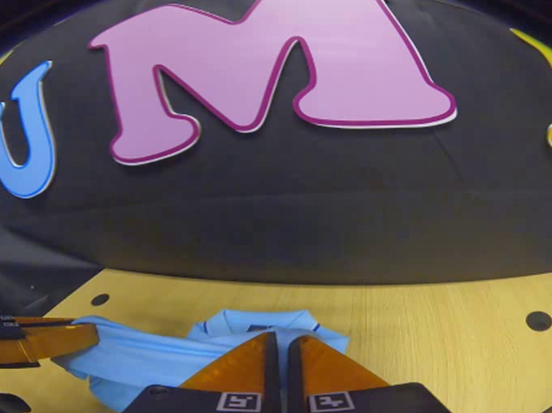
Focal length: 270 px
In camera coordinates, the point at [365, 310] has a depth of 37.5 centimetres.
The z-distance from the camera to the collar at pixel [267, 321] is 37.2 centimetres.
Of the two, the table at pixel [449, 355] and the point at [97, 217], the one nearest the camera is the table at pixel [449, 355].
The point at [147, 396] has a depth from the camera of 5.5 centimetres.
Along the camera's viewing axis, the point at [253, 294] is 46.4 centimetres out.
